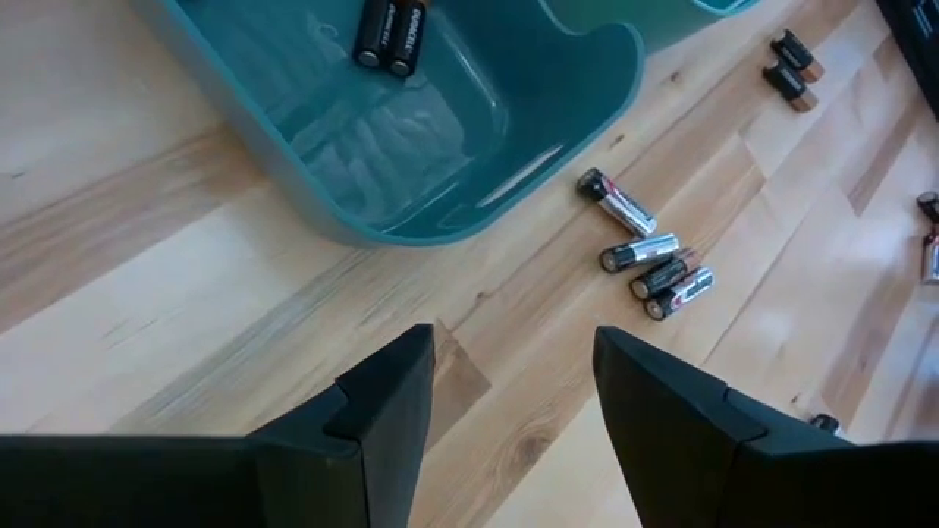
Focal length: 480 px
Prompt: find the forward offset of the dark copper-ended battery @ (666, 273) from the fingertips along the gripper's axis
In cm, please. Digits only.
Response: 15.2

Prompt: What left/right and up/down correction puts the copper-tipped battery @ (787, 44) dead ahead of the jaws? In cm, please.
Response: 23.0 to the right, then 9.5 up

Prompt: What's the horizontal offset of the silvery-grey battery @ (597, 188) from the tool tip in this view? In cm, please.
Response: 5.6 to the right

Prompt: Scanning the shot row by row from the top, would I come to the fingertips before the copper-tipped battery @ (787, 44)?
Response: no

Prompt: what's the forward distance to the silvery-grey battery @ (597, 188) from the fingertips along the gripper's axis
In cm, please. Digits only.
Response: 15.7

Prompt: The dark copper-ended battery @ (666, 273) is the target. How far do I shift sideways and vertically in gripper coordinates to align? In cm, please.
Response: 9.7 to the right, then 3.7 down

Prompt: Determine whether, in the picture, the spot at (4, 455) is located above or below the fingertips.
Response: below

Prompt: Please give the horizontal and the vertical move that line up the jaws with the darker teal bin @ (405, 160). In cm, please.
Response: 4.1 to the left, then 2.9 up

